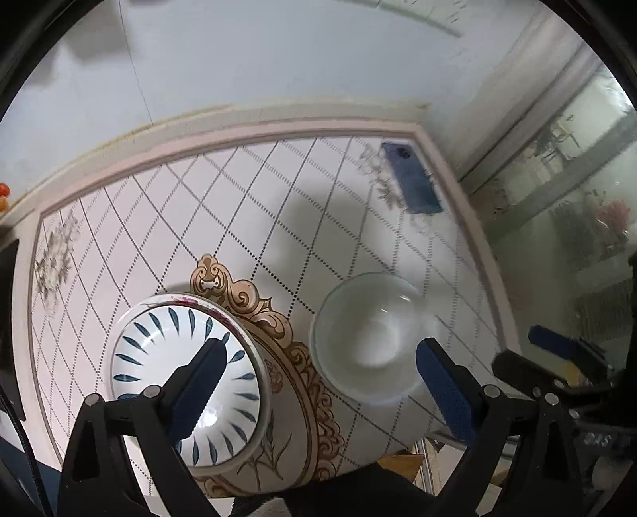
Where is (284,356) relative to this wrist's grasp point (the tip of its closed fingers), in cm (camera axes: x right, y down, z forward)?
(-4.0, 6.4, 13.3)

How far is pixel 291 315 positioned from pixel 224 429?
0.152m

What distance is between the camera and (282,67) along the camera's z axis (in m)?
0.278

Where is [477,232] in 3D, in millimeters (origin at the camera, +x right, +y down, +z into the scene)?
(290, -69, 377)

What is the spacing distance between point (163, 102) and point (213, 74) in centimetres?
9.4

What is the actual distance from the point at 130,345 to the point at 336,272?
266 millimetres

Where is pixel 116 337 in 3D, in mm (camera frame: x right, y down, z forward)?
(-223, 74, 192)

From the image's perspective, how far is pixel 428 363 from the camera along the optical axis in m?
0.093

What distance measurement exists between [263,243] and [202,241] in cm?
8.3

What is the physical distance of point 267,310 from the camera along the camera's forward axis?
278 mm

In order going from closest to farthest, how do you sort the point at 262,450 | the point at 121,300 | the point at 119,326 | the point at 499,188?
the point at 119,326, the point at 262,450, the point at 121,300, the point at 499,188

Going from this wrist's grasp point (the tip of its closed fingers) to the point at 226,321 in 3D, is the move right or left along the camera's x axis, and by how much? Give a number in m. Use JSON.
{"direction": "left", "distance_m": 0.092}

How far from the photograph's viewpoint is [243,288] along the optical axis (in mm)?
281

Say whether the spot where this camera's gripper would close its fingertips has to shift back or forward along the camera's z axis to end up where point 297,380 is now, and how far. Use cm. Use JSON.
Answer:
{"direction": "forward", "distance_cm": 12.7}

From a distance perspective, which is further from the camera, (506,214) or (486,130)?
(506,214)

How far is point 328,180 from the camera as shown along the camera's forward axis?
35.1cm

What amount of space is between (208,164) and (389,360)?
14.62 inches

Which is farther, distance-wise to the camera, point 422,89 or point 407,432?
point 422,89

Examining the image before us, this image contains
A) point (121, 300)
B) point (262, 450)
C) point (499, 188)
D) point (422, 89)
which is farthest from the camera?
point (499, 188)

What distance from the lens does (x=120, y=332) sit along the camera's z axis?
7.70 inches

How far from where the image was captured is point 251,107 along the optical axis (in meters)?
0.333

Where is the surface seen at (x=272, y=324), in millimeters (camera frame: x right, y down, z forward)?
(-54, 63, 274)

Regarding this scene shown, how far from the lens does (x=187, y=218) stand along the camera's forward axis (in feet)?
0.971

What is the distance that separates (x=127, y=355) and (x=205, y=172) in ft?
0.909

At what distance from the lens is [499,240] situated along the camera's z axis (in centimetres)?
45.3

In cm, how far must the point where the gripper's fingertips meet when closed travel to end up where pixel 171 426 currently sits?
9.0

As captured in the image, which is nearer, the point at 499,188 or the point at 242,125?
the point at 242,125
